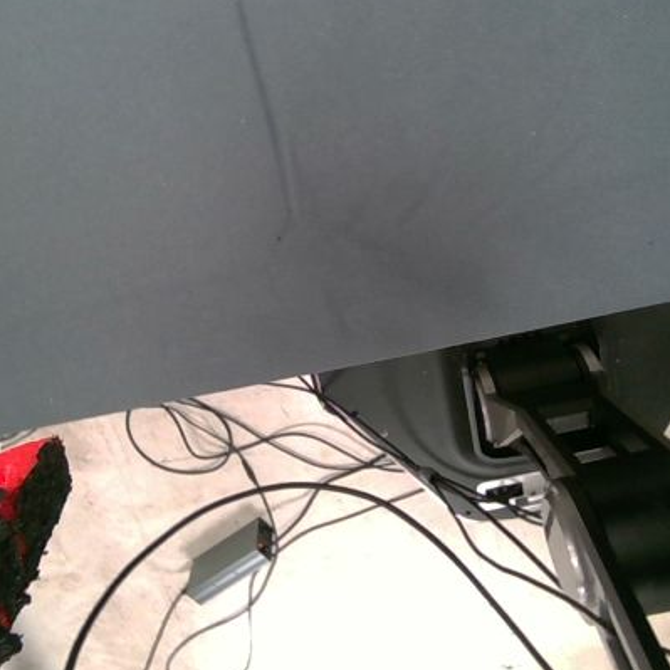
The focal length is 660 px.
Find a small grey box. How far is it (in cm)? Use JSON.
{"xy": [240, 554], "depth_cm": 166.4}
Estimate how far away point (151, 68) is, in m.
0.25
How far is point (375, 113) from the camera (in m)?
0.26
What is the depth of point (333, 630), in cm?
181.6
